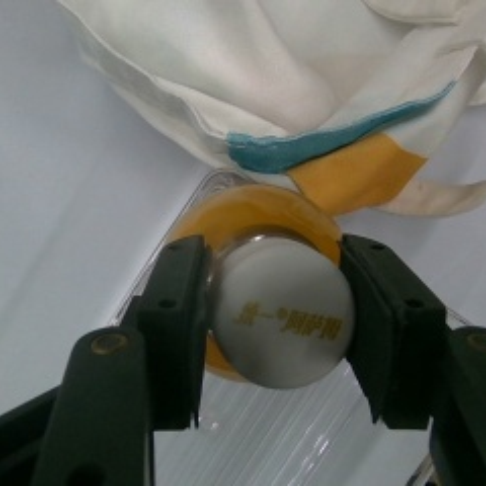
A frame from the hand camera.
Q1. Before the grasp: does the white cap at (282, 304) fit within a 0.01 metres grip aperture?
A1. No

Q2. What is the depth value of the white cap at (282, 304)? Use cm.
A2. 8.8 centimetres

